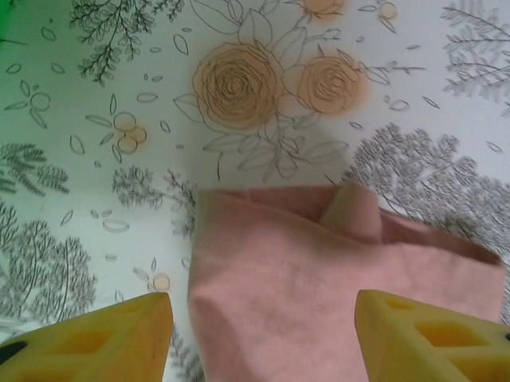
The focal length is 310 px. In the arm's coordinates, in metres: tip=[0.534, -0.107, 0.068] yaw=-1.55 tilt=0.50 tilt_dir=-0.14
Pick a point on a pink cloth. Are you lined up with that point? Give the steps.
Pink cloth: pixel (284, 259)
Going straight down, the gripper lands at: (256, 280)
Error right in the picture ≈ 0.011 m
Error up in the picture ≈ 0.009 m
Picture right, in the arm's axes = (cos(yaw), sin(yaw)) = (cos(-1.55), sin(-1.55)) = (0.021, -1.000)
Picture up, in the arm's axes = (-sin(yaw), cos(yaw)) = (1.000, 0.021)
Move = error right × picture right + error up × picture up = 0.011 × (0.021, -1.000) + 0.009 × (1.000, 0.021) = (0.009, -0.011) m
Goal = tip + move = (0.534, -0.107) + (0.009, -0.011) = (0.543, -0.118) m
Length of the move = √(0.009² + (-0.011)²) = 0.014 m
Lined up (within 0.02 m)? 0.014 < 0.02, so yes
